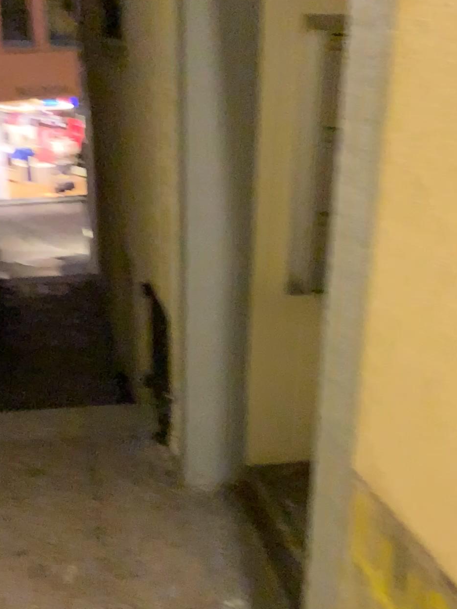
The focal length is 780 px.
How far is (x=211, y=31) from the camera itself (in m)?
2.75

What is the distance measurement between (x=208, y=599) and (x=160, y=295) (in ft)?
4.30

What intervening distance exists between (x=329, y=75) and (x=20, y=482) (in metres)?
2.09

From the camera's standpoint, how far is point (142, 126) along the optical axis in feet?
11.0

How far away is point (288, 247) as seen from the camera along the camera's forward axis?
3005mm

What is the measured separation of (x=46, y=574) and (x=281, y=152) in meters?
1.76

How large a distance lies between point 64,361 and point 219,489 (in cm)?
158

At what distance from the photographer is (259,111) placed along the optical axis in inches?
114

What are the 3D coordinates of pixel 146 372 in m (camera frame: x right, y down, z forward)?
(-0.44, 0.36, 4.17)

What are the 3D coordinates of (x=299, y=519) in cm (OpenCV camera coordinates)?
(27, 81, 292)

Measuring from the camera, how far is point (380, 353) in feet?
4.22

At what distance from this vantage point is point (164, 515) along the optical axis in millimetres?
3137

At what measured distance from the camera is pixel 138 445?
12.0 feet

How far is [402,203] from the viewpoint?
3.87 ft

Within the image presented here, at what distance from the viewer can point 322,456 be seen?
1.57 metres

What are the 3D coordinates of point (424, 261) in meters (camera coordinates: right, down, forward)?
(0.28, -0.06, 1.12)

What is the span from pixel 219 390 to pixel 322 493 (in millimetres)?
1676
